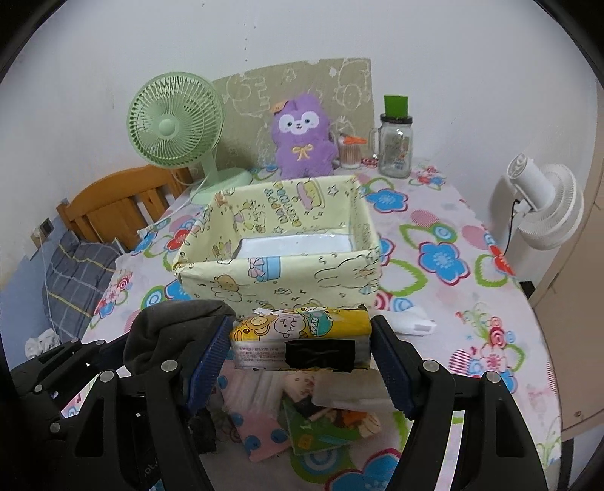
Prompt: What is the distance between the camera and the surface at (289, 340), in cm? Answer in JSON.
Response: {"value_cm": 10.6}

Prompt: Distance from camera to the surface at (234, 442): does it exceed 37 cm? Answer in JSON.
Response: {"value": false}

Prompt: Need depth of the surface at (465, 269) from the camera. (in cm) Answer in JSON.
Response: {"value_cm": 26.4}

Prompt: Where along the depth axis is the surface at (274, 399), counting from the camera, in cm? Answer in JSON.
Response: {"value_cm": 17.9}

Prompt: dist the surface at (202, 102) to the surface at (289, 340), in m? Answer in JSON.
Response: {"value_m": 0.438}

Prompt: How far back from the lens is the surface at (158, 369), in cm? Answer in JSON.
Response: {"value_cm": 6.7}

